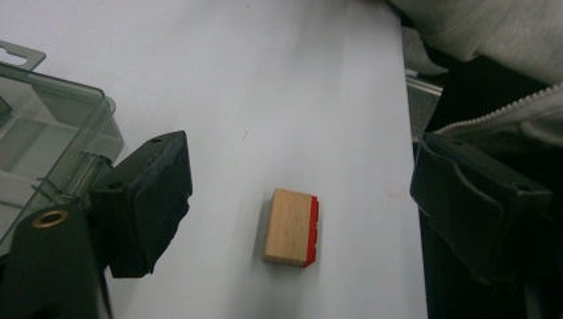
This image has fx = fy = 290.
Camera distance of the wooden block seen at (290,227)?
14.5 centimeters or so.

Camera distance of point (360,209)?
17.4 centimeters or so.

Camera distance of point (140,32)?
21.2 centimeters or so.

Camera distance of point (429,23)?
28.2 centimeters or so.

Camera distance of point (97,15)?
21.3 centimeters or so.

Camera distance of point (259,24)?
24.4 centimeters or so.

